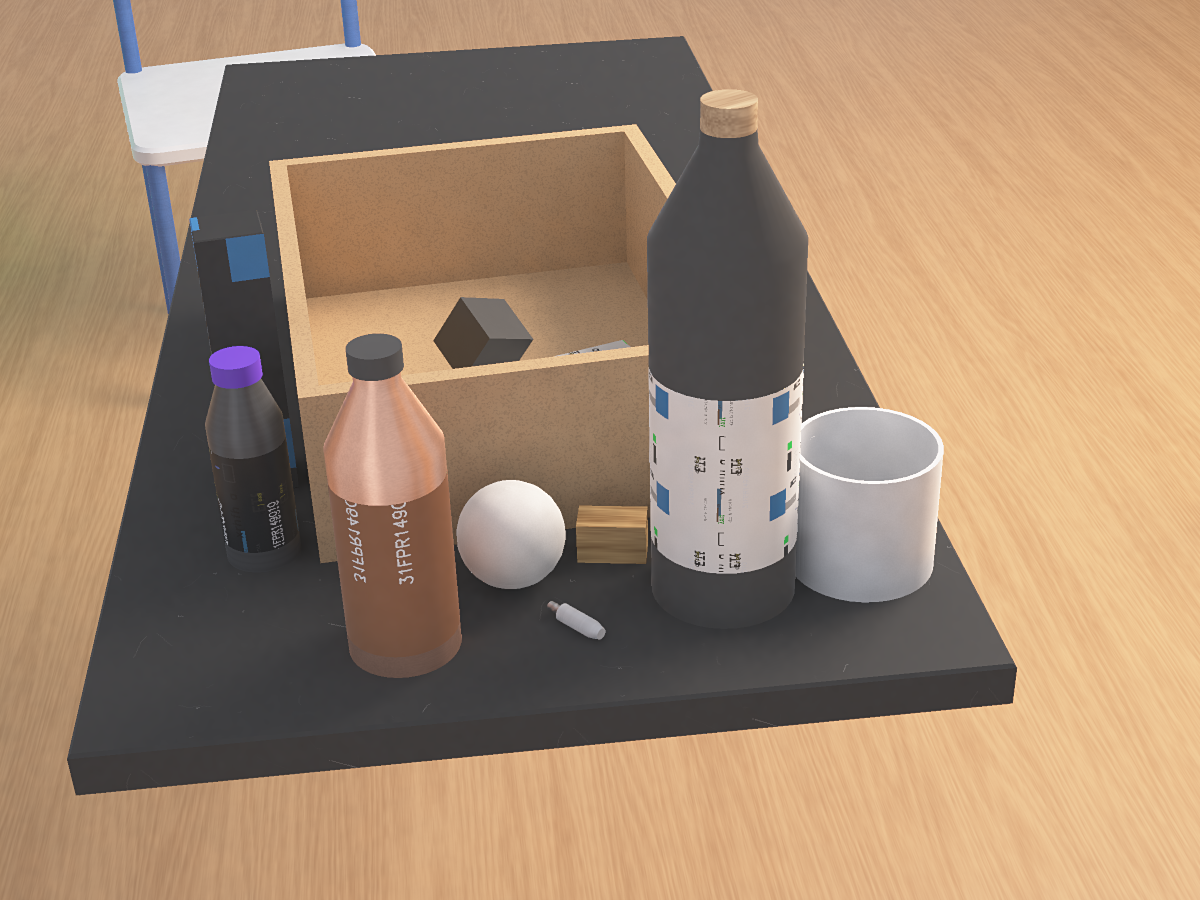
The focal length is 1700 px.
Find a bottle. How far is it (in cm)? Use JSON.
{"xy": [725, 378], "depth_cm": 92.3}
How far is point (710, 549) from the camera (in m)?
0.982
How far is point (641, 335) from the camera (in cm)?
133.3
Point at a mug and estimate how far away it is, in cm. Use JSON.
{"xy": [867, 518], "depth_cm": 99.8}
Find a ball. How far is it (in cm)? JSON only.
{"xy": [510, 534], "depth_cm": 100.9}
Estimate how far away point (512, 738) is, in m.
0.957
